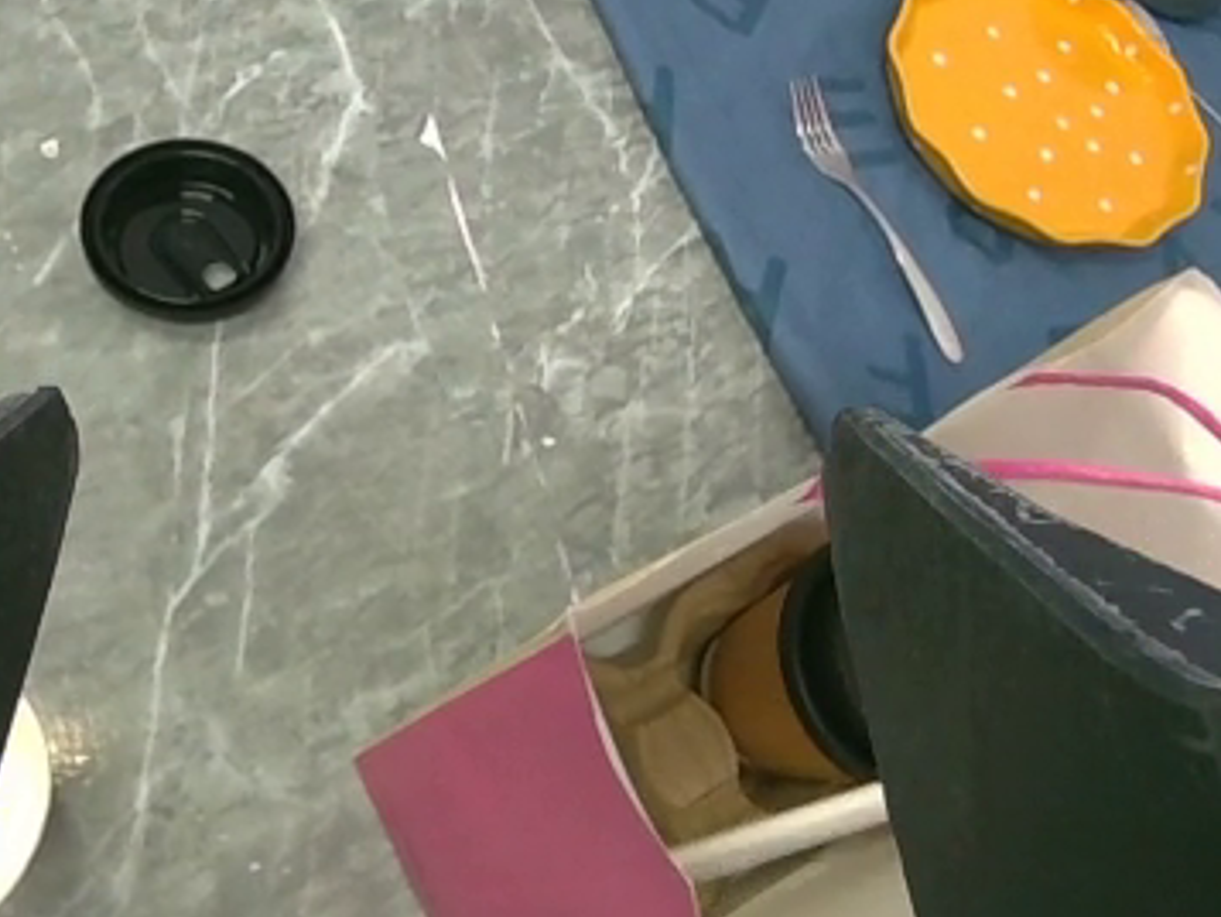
> To grasp the black lid located at (186, 227), what opening width is needed? Tell me briefly.
Best guess: 3.5 inches.
> I want to know how far the fork located at (812, 114) is from the camera. Tell me briefly.
27.9 inches or so.
> Give the depth of the black lid located at (186, 227) relative to the camera. Tell me briefly.
Around 23.2 inches.
